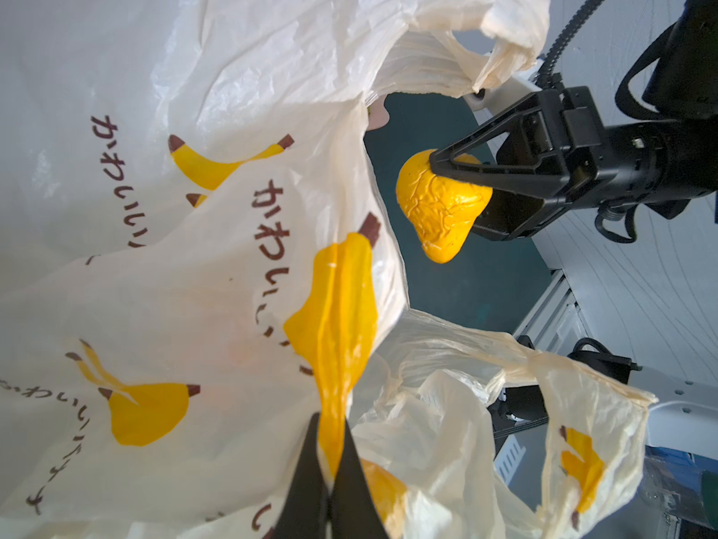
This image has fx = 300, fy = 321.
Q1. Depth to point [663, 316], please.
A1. Around 57.6 centimeters.

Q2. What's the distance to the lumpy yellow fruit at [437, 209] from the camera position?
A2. The depth is 23.5 centimeters.

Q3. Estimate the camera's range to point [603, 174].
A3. 20.7 centimeters from the camera.

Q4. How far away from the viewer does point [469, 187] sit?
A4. 23.0 centimeters from the camera.

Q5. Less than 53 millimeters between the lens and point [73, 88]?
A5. No.

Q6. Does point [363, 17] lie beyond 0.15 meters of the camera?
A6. No.

